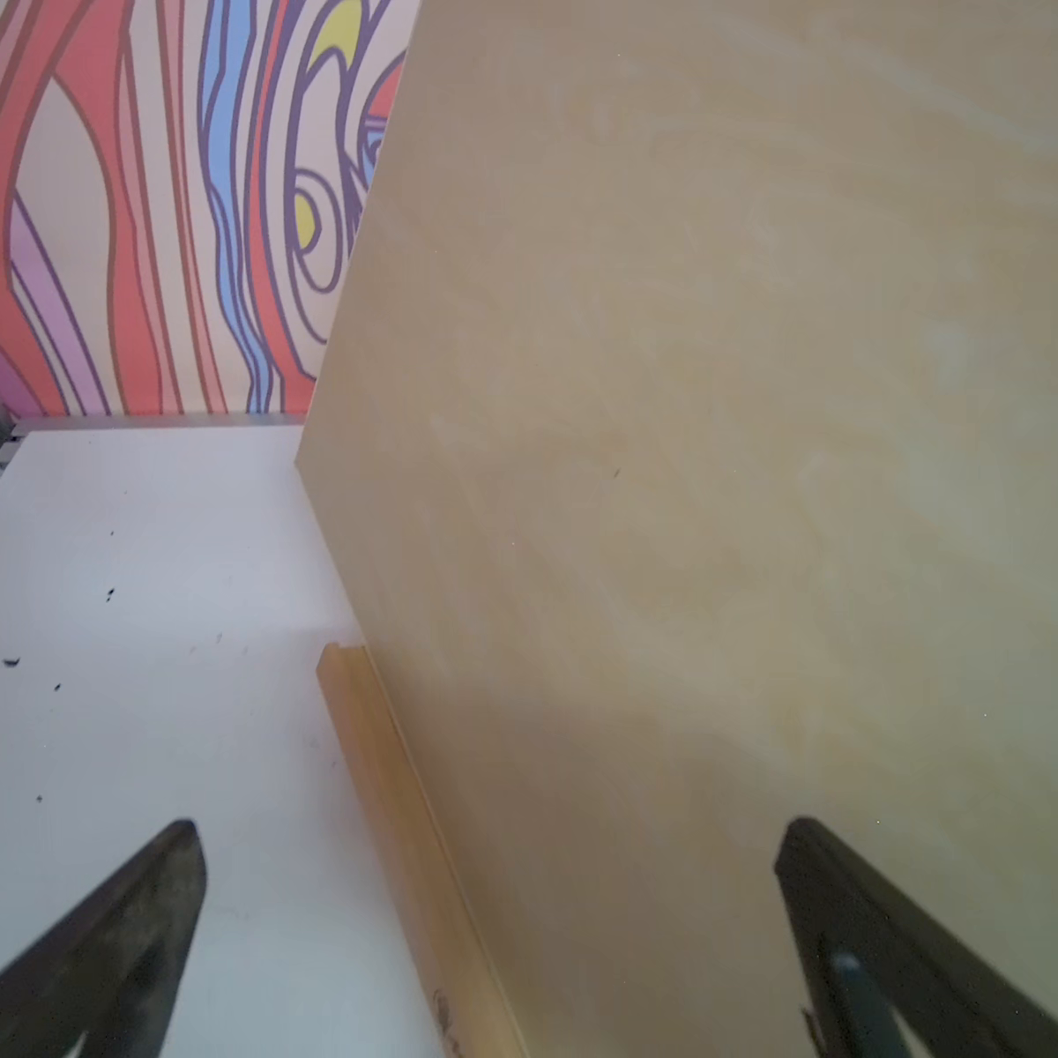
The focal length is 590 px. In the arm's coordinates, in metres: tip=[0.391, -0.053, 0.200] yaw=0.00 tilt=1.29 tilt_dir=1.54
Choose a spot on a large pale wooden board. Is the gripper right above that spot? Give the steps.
Large pale wooden board: pixel (818, 453)
Spot straight below the gripper: (453, 1031)
Error right in the picture: about 0.064 m
Error up in the picture: about 0.059 m
Picture right, in the arm's axes = (cos(yaw), sin(yaw)) = (cos(0.00), sin(0.00)) = (1.000, 0.000)
Picture up, in the arm's axes = (-sin(yaw), cos(yaw)) = (0.000, 1.000)
Move = error right * picture right + error up * picture up = 0.064 * (1.000, 0.000) + 0.059 * (0.000, 1.000) = (0.064, 0.059) m
Target = tip + move = (0.391, -0.053) + (0.064, 0.059) = (0.455, 0.006) m
Distance to move = sqrt(0.064^2 + 0.059^2) = 0.087 m
Lined up (within 0.02 m)? 0.087 >= 0.02, so no
